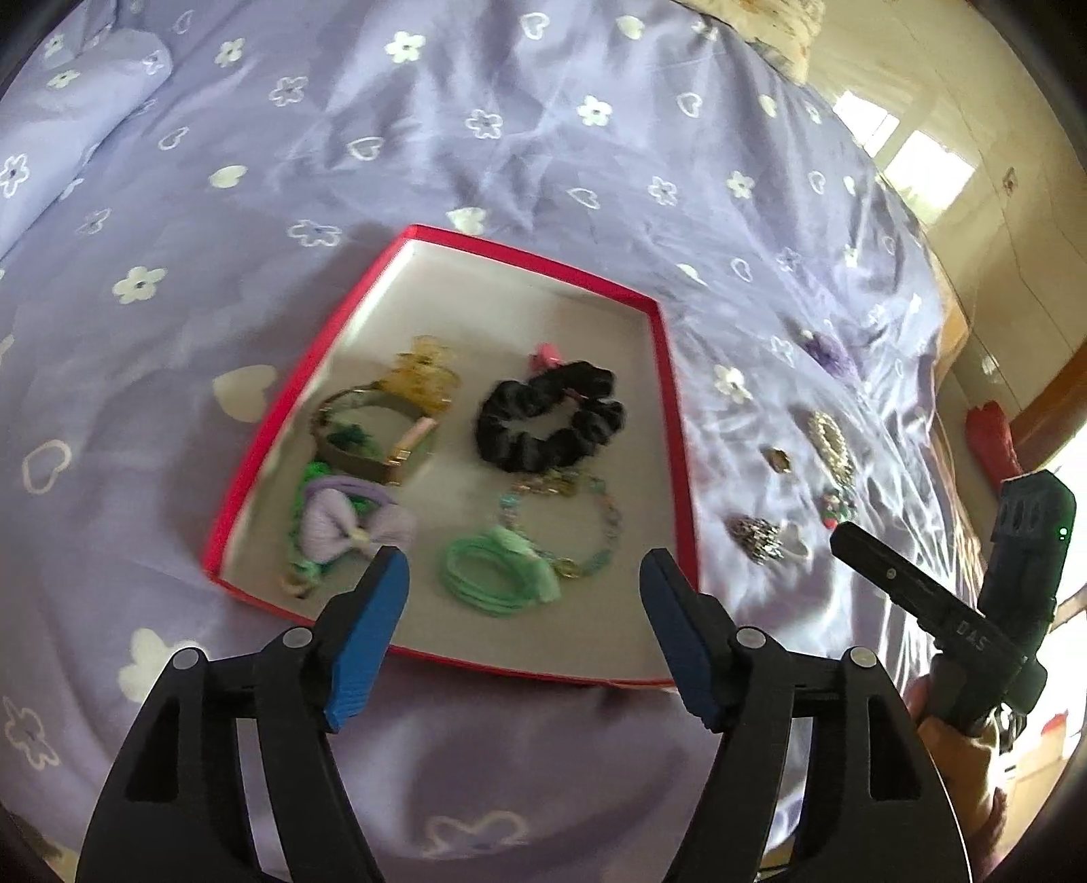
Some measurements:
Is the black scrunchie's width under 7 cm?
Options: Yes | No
Yes
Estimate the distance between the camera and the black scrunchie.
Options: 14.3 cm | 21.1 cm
21.1 cm
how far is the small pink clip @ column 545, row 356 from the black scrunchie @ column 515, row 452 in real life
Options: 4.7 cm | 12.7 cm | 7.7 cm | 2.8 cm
7.7 cm
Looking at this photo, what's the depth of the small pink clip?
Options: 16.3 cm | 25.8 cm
25.8 cm
